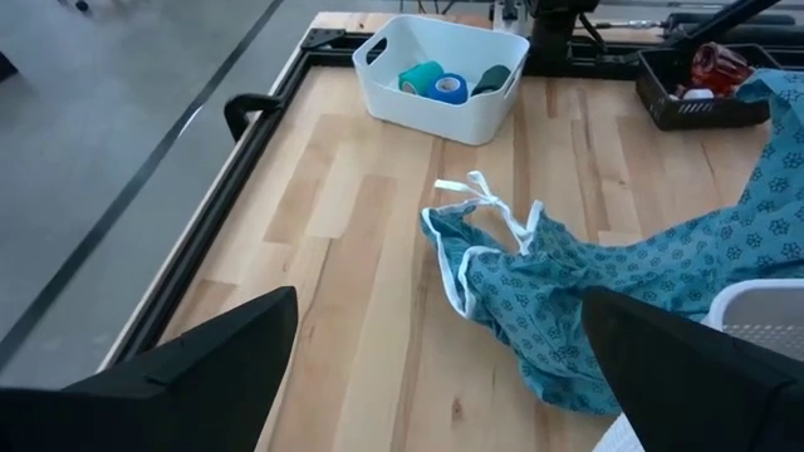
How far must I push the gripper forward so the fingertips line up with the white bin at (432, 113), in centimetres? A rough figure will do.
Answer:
41 centimetres
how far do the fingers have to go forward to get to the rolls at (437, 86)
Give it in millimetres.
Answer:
431 millimetres
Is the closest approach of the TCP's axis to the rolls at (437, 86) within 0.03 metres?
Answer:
no
